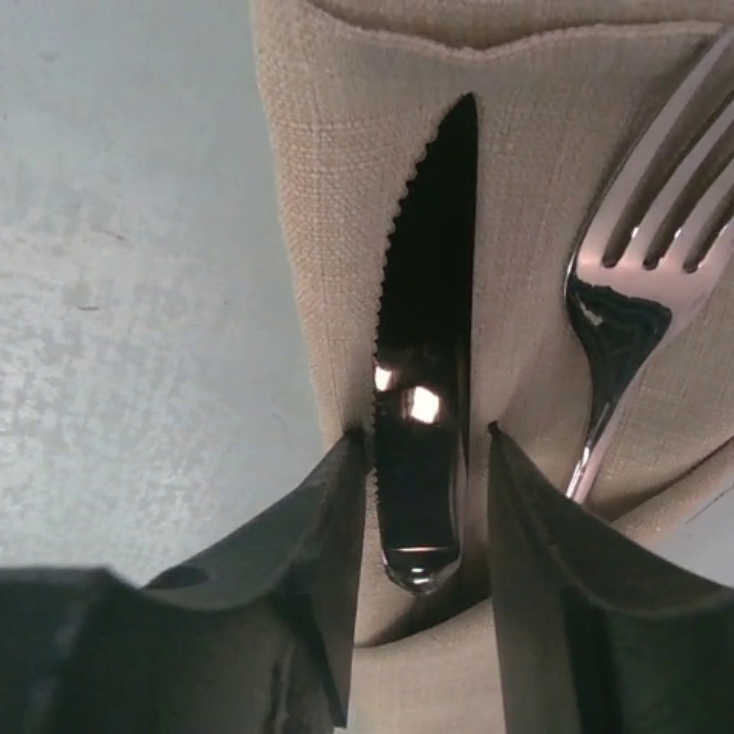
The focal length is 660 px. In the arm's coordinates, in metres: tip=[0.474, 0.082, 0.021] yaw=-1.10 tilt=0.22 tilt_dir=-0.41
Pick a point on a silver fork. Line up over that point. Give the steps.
Silver fork: pixel (636, 291)
Where the gripper would land: (426, 442)
Error right in the picture: about 0.041 m
Error up in the picture: about 0.037 m
Picture right, in the arm's axes = (cos(yaw), sin(yaw)) = (cos(-1.10), sin(-1.10)) = (0.454, -0.891)
Picture up, in the arm's axes = (-sin(yaw), cos(yaw)) = (0.891, 0.454)
Move = error right * picture right + error up * picture up = 0.041 * (0.454, -0.891) + 0.037 * (0.891, 0.454) = (0.052, -0.020) m
Target = tip + move = (0.474, 0.082) + (0.052, -0.020) = (0.526, 0.062) m
Length of the move = sqrt(0.052^2 + (-0.020)^2) = 0.056 m
Lined up before the move (within 0.02 m)? 0.056 >= 0.02, so no
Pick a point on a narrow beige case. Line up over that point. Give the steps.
Narrow beige case: pixel (545, 199)
Where the gripper would land: (426, 442)
Error right in the picture: about 0.021 m
Error up in the picture: about 0.058 m
Picture right, in the arm's axes = (cos(yaw), sin(yaw)) = (cos(-1.10), sin(-1.10)) = (0.454, -0.891)
Picture up, in the arm's axes = (-sin(yaw), cos(yaw)) = (0.891, 0.454)
Move = error right * picture right + error up * picture up = 0.021 * (0.454, -0.891) + 0.058 * (0.891, 0.454) = (0.061, 0.008) m
Target = tip + move = (0.474, 0.082) + (0.061, 0.008) = (0.535, 0.090) m
Length of the move = sqrt(0.061^2 + 0.008^2) = 0.062 m
Lined up before the move (within 0.02 m)? 0.062 >= 0.02, so no
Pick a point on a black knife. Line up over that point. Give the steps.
Black knife: pixel (425, 306)
Where the gripper would land: (426, 442)
Error right in the picture: about -0.001 m
Error up in the picture: about 0.040 m
Picture right, in the arm's axes = (cos(yaw), sin(yaw)) = (cos(-1.10), sin(-1.10)) = (0.454, -0.891)
Picture up, in the arm's axes = (-sin(yaw), cos(yaw)) = (0.891, 0.454)
Move = error right * picture right + error up * picture up = -0.001 * (0.454, -0.891) + 0.040 * (0.891, 0.454) = (0.035, 0.019) m
Target = tip + move = (0.474, 0.082) + (0.035, 0.019) = (0.509, 0.101) m
Length of the move = sqrt(0.035^2 + 0.019^2) = 0.040 m
Lined up before the move (within 0.02 m)? 0.040 >= 0.02, so no
